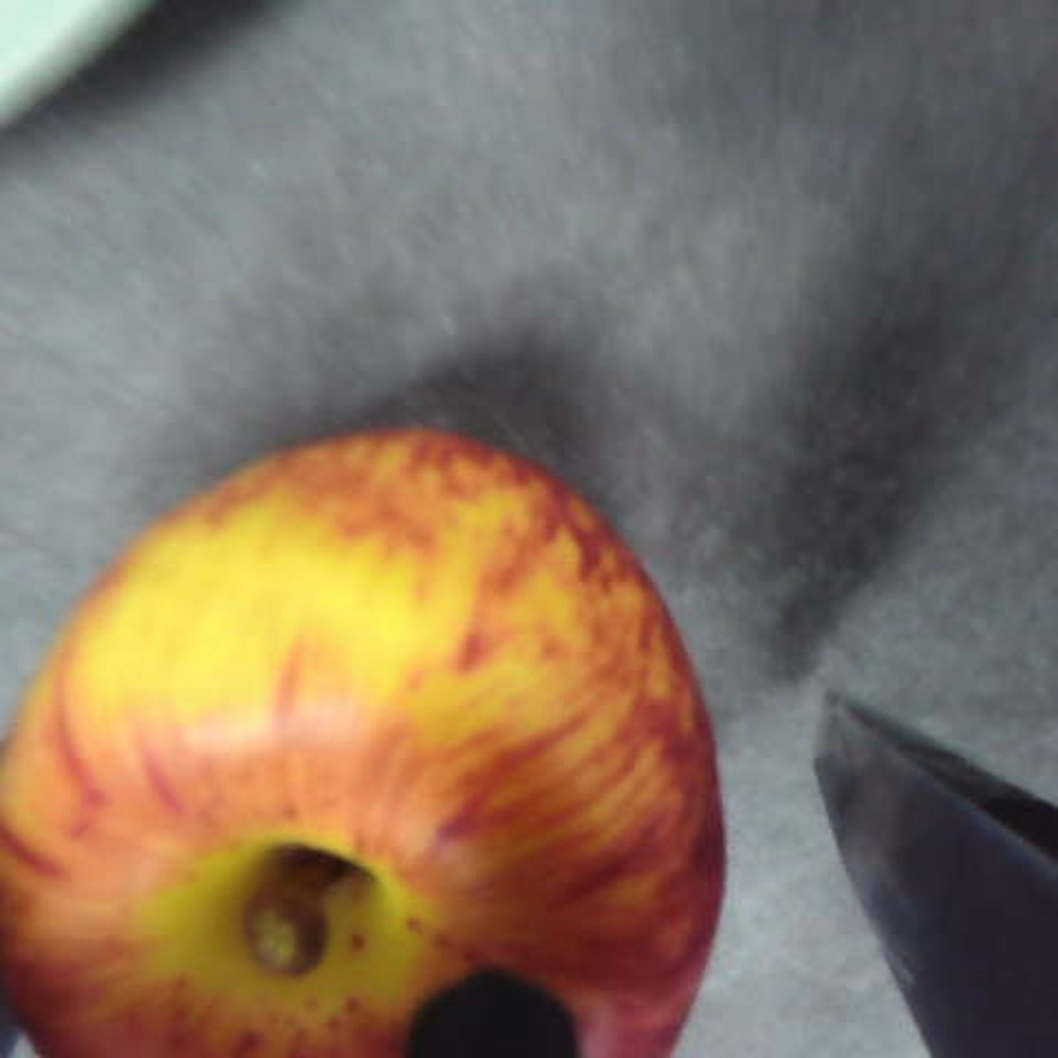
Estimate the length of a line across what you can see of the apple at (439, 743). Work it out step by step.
True size: about 6.1 cm
Edges: (5, 743), (713, 743)
Apparent size = 713 - 5 = 708 px
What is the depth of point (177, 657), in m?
0.076
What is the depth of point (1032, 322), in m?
0.128
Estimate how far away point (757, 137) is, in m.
0.123
